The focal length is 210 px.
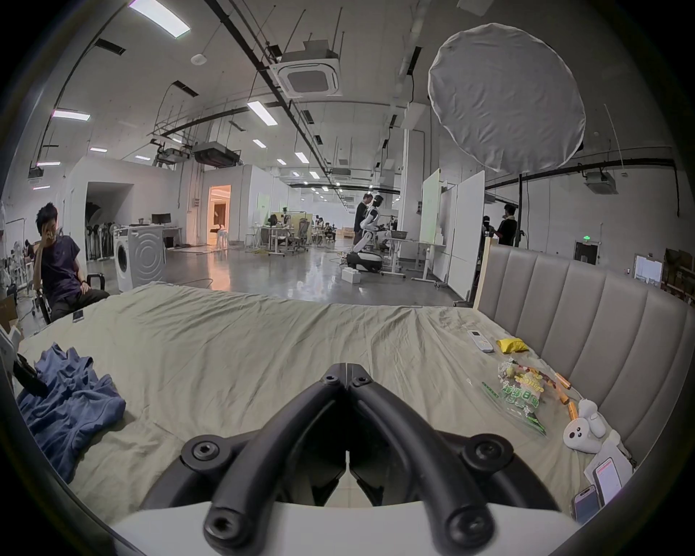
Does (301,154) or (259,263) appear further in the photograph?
(301,154)

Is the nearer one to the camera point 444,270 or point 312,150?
point 444,270

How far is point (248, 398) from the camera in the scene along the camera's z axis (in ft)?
1.126

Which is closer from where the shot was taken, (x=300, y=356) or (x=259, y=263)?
(x=300, y=356)

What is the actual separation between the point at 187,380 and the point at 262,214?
25.143ft

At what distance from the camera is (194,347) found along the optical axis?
46.3 centimetres

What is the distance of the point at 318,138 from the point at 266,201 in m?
3.148

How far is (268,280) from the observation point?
10.189 ft

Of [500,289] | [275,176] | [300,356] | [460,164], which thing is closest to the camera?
[300,356]

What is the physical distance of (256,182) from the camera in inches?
253.08

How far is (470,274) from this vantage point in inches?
94.25

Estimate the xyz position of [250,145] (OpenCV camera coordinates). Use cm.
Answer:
(-356.8, -487.8, 597.5)

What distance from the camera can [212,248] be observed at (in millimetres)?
5583

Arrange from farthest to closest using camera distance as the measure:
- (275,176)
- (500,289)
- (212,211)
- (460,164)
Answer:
(275,176), (212,211), (460,164), (500,289)

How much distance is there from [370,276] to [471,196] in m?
2.210

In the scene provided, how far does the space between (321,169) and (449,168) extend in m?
4.604

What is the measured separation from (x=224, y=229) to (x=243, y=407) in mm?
7673

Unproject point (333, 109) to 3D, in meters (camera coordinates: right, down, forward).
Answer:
(-0.447, -5.417, 5.125)

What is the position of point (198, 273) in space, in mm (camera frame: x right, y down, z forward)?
(-2765, -81, 3150)

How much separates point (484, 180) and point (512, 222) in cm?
157.0

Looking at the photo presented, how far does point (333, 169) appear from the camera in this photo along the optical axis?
23.228 ft

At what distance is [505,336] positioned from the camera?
62.7cm

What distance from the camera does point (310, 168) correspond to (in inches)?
279.27
